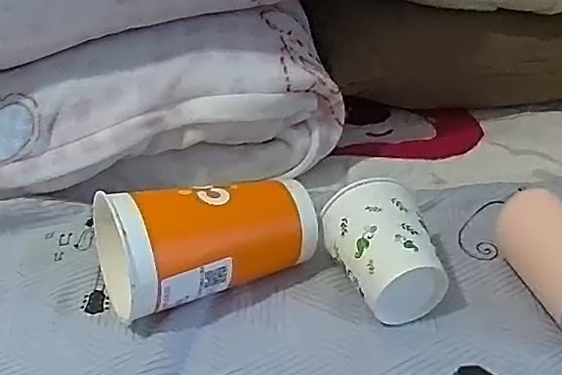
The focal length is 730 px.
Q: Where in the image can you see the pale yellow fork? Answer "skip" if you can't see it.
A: skip
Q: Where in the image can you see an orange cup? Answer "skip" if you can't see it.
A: (206,247)
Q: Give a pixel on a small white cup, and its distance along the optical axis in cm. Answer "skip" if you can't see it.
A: (383,247), 44.7 centimeters
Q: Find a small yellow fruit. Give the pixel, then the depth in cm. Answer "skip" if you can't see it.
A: skip
